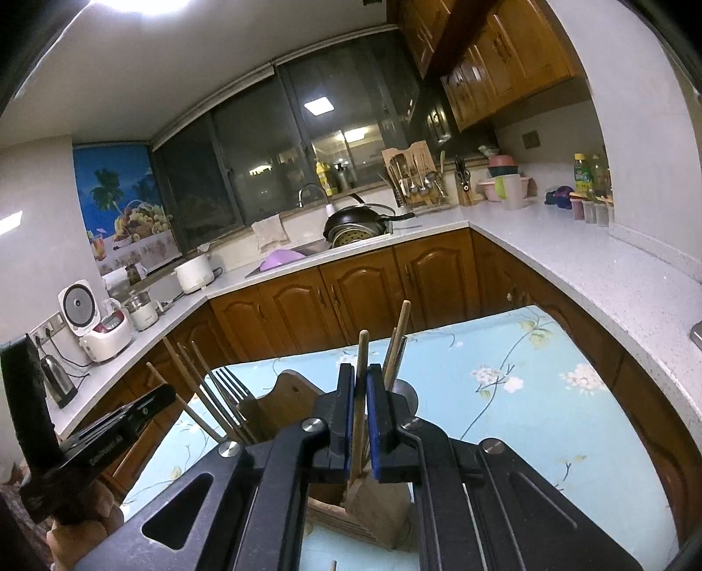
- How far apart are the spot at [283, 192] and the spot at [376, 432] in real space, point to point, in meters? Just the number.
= 1.979
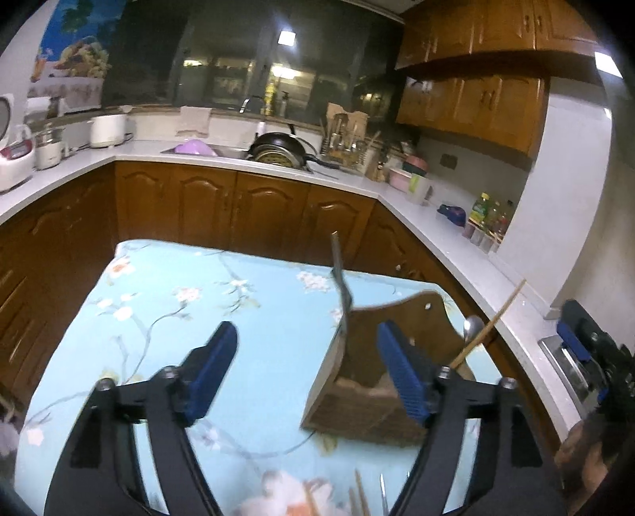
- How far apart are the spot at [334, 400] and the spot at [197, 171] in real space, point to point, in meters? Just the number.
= 1.146
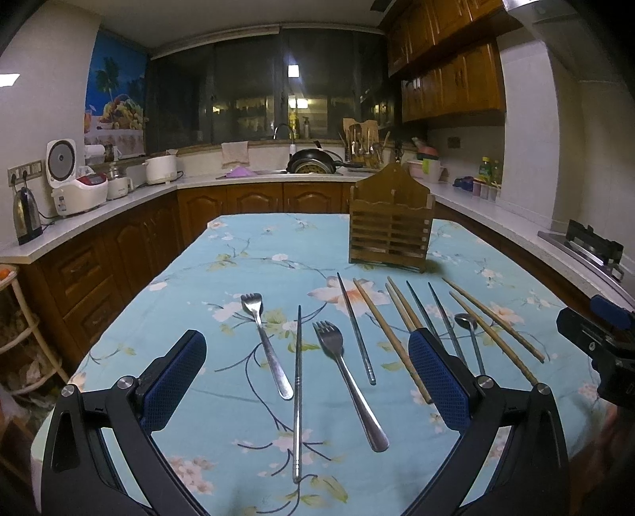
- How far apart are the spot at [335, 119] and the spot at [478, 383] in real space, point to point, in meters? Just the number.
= 2.185
